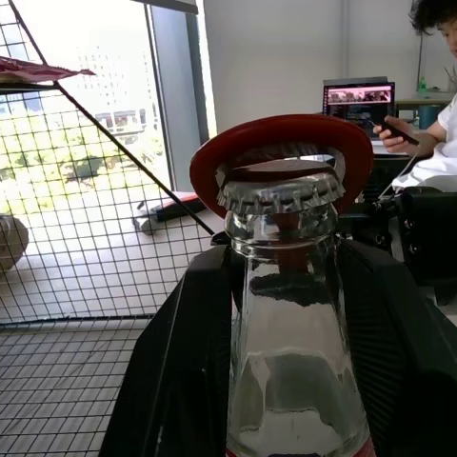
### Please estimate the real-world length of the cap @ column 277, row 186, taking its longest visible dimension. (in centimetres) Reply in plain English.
End to end, the cap @ column 277, row 186 spans about 2.8 centimetres.

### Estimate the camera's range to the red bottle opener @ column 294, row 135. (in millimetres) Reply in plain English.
The z-distance from the camera to the red bottle opener @ column 294, row 135 is 78 millimetres.

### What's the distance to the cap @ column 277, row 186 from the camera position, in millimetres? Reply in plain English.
The cap @ column 277, row 186 lies at roughly 80 millimetres from the camera.

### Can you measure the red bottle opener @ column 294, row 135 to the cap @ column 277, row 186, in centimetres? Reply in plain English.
distance from the red bottle opener @ column 294, row 135 to the cap @ column 277, row 186 is roughly 1.1 centimetres

